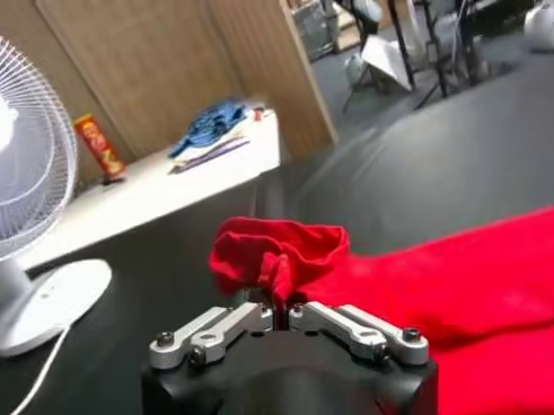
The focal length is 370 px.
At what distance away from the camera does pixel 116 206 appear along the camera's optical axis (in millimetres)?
891

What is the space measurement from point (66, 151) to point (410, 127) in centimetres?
51.2

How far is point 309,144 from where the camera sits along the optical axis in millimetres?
1157

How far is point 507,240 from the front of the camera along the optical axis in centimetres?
28.4

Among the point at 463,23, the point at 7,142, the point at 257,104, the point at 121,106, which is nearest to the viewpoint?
the point at 7,142

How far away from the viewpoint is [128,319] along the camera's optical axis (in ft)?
1.458

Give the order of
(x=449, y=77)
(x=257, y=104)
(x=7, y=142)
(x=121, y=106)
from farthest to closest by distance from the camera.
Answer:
(x=449, y=77)
(x=121, y=106)
(x=257, y=104)
(x=7, y=142)

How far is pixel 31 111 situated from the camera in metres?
0.483

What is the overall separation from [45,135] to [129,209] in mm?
354

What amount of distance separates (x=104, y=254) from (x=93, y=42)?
0.869 m

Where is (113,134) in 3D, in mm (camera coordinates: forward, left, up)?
(1320, 595, 263)

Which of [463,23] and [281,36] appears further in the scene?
[463,23]

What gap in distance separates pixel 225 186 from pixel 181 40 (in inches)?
32.11

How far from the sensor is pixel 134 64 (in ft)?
4.104

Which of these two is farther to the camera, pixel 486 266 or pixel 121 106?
pixel 121 106

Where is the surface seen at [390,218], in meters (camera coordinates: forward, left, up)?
(0.399, -0.121, -0.011)

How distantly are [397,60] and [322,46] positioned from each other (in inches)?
113.27

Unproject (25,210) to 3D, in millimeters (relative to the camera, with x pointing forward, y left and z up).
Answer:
(470, 331, -4)

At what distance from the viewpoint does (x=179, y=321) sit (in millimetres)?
398

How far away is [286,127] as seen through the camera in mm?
1237

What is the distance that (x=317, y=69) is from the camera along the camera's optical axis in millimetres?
5279

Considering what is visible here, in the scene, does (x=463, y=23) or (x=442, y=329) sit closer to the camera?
(x=442, y=329)

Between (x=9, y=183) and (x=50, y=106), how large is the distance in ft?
0.418
